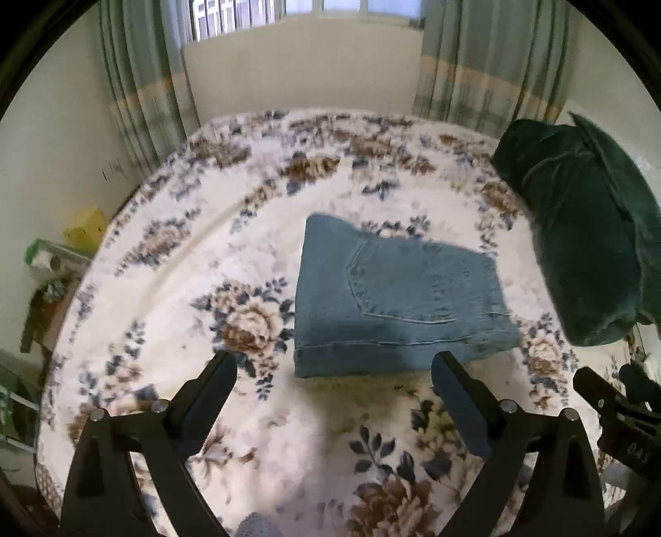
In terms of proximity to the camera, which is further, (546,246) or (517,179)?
(517,179)

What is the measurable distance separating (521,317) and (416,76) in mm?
1204

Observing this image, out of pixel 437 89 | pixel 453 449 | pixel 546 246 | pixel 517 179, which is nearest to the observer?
pixel 453 449

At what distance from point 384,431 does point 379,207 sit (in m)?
0.467

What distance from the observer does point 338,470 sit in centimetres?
27.7

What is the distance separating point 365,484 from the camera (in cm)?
26.4

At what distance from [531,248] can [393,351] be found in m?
0.546

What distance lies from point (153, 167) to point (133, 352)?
5.138 ft

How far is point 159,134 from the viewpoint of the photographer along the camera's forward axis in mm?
1122

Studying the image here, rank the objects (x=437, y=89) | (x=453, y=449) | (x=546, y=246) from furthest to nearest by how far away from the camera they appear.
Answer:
(x=437, y=89) > (x=546, y=246) > (x=453, y=449)

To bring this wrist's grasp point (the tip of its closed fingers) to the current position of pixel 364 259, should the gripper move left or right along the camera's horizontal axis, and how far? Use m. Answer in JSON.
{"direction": "right", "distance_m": 0.047}

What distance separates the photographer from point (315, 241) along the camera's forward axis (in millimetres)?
370

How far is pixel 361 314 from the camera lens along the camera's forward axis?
1.000ft

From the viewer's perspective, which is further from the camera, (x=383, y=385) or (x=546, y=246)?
(x=546, y=246)

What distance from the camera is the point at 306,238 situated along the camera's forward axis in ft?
1.246

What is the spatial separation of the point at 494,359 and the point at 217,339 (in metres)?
0.484

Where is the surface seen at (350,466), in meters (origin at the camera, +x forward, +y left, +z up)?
(0.280, -0.026, -0.260)

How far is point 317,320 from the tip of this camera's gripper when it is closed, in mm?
168

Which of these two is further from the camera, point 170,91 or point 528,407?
point 170,91

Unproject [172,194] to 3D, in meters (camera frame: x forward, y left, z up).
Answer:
(0.632, 0.481, 0.255)

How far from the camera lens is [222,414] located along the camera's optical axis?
31.3cm

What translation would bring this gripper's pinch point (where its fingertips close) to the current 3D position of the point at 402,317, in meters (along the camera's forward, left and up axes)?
(0.174, -0.088, -0.014)

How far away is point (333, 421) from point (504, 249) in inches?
21.17

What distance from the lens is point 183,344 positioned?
1.225 ft

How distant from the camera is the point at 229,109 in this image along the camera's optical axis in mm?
1135

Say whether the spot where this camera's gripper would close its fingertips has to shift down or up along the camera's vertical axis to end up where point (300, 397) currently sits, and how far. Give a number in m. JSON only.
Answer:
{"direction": "down", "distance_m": 0.137}

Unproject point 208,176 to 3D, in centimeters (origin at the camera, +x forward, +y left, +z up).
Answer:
(66.6, 37.4, 31.4)
